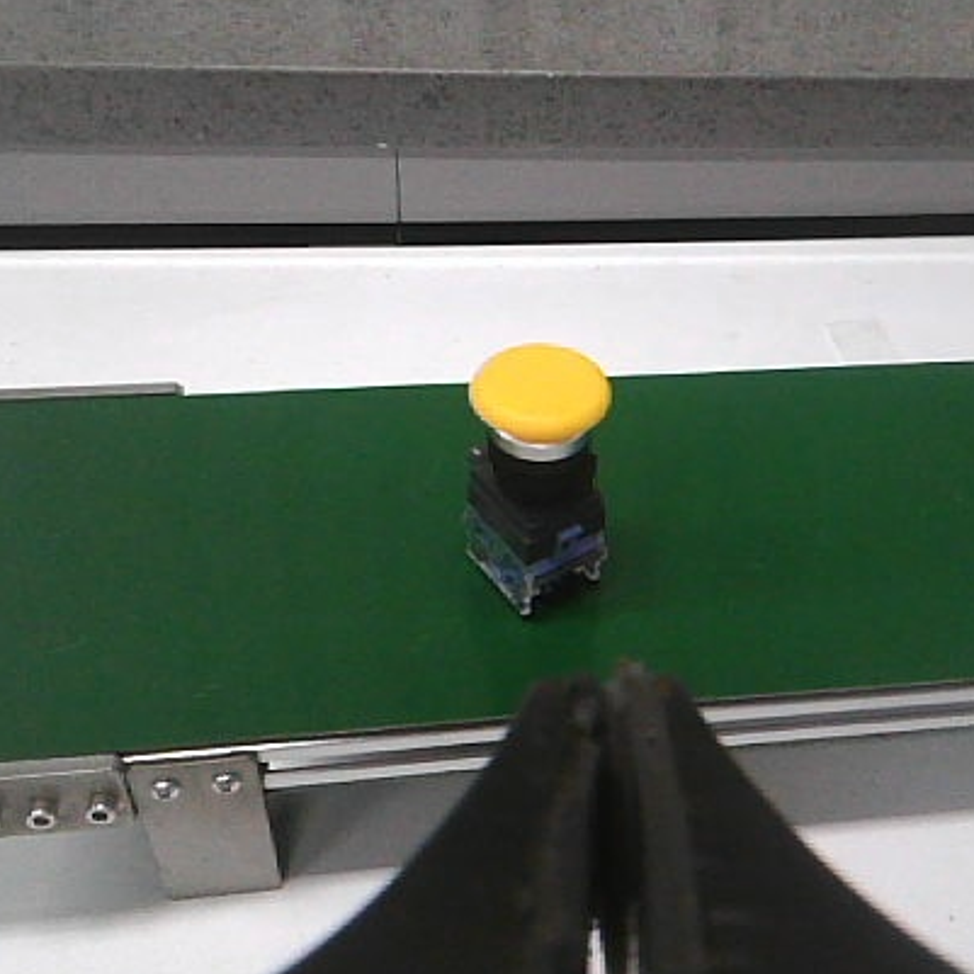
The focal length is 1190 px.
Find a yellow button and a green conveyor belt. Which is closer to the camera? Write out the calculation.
Yellow button: pixel (542, 392), depth ~ 32.4 cm
Green conveyor belt: pixel (202, 572), depth ~ 36.4 cm
Depths: 32.4 < 36.4
Closer: yellow button
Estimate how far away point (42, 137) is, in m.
0.554
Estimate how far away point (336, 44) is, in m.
0.569
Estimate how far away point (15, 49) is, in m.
0.535
